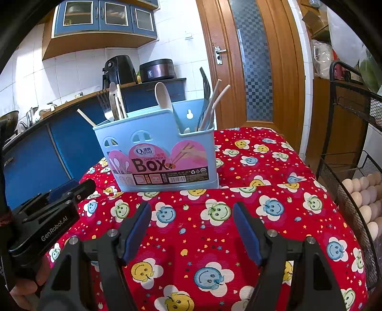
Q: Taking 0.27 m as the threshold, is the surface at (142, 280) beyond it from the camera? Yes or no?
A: No.
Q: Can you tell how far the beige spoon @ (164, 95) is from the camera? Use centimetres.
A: 20.8 cm.
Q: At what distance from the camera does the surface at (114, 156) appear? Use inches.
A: 8.4 in.
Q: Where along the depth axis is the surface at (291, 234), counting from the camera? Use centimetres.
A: 12.7 cm.
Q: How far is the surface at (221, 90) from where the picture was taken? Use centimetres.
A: 118.2 cm.
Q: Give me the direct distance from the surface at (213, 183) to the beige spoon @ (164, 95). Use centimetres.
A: 16.0 cm.
